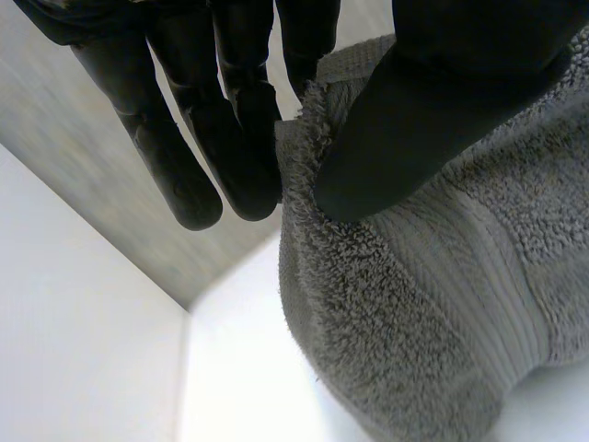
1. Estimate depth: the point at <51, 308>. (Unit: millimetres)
466 mm.
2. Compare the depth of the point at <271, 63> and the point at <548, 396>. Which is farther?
The point at <271, 63>.
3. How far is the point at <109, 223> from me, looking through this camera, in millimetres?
709 mm.
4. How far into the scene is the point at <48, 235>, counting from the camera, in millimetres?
561 mm.
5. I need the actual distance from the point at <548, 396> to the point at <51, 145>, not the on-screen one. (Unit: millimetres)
778 mm.
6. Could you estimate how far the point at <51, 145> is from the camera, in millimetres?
646 mm.
